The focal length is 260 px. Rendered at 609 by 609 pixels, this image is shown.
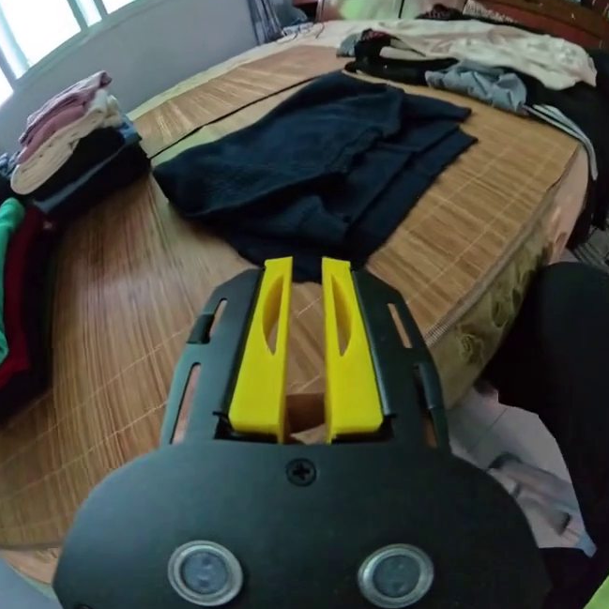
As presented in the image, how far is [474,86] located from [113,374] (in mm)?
1032

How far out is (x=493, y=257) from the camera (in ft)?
0.97

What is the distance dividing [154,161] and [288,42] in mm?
1455

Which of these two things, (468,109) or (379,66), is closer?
(468,109)

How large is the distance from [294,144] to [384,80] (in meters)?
0.49

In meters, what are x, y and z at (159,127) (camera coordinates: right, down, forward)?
(-0.593, -0.698, 0.818)

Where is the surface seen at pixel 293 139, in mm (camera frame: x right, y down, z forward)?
(-25, -362, 512)

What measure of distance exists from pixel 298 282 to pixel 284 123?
1.574 feet

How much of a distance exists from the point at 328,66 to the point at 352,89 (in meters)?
0.48

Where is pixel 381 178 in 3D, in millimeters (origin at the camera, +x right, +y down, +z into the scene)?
(126, -200, 386)

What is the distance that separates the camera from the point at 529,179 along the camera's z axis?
0.34 metres

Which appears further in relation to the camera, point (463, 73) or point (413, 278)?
point (463, 73)

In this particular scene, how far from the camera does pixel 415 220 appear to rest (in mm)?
348

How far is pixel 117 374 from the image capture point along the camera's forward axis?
0.34m

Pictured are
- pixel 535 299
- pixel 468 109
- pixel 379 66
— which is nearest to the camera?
pixel 535 299

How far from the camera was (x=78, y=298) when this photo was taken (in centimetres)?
44.3

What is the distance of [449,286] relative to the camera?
295 millimetres

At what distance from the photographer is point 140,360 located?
0.34 meters

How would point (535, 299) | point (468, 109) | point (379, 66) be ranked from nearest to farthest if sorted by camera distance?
point (535, 299) < point (468, 109) < point (379, 66)

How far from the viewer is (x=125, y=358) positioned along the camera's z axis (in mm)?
351

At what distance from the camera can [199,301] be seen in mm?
365

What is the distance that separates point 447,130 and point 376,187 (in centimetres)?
25.8

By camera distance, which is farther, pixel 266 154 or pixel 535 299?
pixel 266 154
